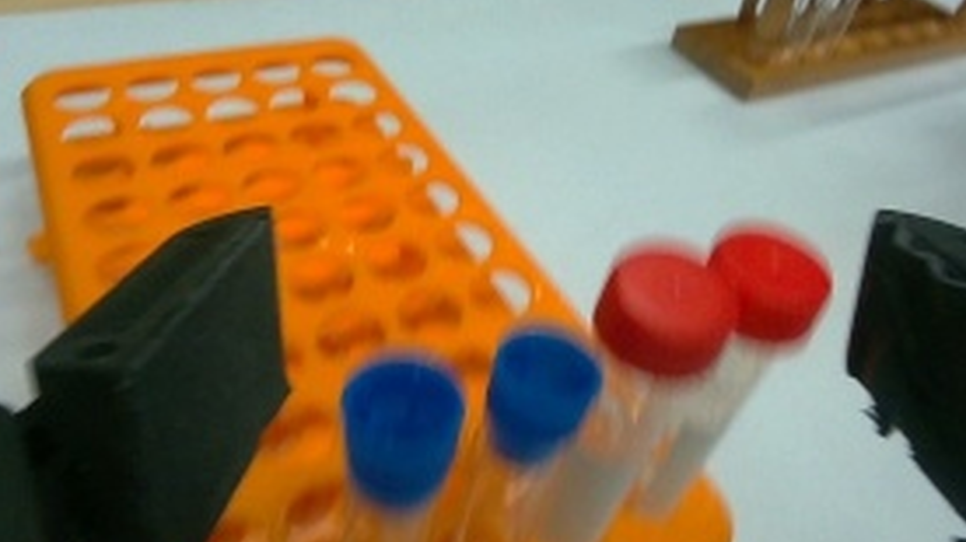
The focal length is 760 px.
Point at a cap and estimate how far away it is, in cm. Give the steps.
Pixel: (663, 309)
Endpoints: (607, 280), (726, 340)
Apparent size = √((726 − 607)² + (340 − 280)²) = 133 px
Actual size ≈ 1.9 cm
Depth = focal length × actual size ÷ apparent size = 760 × 1.9 ÷ 133 = 10.9 cm
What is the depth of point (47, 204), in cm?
21.9
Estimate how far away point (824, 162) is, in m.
0.391
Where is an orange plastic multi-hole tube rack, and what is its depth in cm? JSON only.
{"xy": [173, 138], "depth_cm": 25.1}
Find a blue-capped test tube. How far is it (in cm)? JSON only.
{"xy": [400, 393], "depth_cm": 10.2}
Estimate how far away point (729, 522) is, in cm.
17.4
